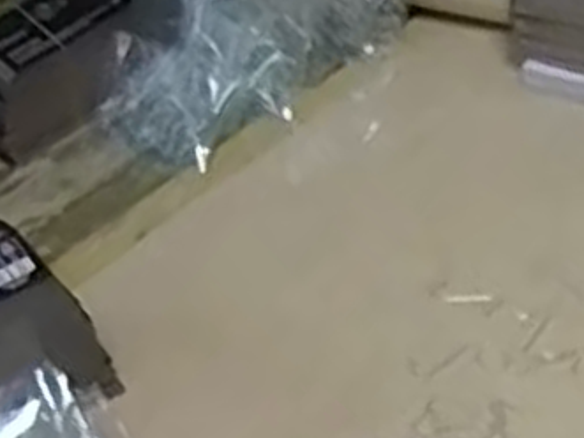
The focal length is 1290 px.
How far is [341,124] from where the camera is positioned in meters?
0.769

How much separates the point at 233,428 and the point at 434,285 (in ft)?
0.428

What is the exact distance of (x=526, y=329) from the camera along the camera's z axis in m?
0.593

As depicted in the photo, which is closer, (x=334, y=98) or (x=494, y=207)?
(x=494, y=207)

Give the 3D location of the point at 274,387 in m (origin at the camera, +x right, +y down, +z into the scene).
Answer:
(-0.008, 0.075, 0.575)

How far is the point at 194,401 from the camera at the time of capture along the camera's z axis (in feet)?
1.884

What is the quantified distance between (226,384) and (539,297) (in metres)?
0.155

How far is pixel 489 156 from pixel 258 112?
5.43 inches

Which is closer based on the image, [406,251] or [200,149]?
[406,251]

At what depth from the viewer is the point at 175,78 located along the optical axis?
29.73 inches

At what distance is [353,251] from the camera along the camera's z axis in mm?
654

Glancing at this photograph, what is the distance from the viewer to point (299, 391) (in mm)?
573

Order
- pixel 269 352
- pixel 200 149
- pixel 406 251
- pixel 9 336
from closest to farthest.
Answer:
pixel 9 336 < pixel 269 352 < pixel 406 251 < pixel 200 149

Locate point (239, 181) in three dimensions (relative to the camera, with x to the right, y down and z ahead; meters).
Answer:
(-0.029, -0.021, 0.716)

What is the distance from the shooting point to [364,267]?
642 millimetres

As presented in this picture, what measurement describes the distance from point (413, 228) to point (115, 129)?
0.199 meters

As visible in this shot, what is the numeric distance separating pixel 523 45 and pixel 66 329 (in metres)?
0.363

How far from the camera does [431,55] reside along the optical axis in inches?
32.41

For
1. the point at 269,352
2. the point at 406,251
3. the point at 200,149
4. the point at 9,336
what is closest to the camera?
the point at 9,336

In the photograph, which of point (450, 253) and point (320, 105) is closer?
point (450, 253)

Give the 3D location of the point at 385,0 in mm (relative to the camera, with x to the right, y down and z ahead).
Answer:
(60, -139, 822)

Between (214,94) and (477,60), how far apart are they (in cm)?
17.3

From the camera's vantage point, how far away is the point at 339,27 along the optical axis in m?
0.794
